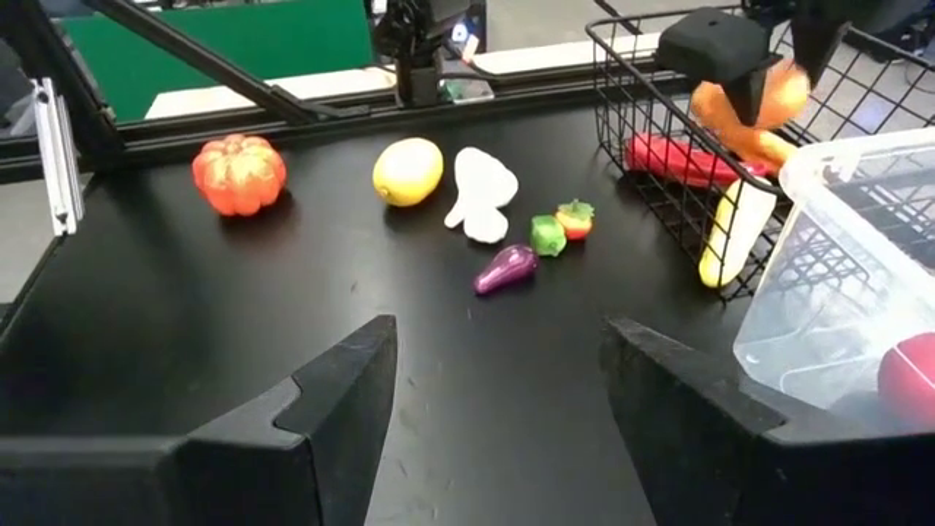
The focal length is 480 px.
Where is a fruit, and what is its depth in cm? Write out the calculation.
Pixel: (411, 162)
Endpoints: (381, 197), (434, 144)
Size in pixels = sqrt((434 - 381)^2 + (197 - 144)^2) = 75 px
Actual size ≈ 7.0 cm
Depth = focal length * actual size / size in pixels = 480 * 7.0 / 75 = 44.8 cm
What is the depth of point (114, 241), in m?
0.440
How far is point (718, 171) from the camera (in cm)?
42.6
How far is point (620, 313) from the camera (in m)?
0.360
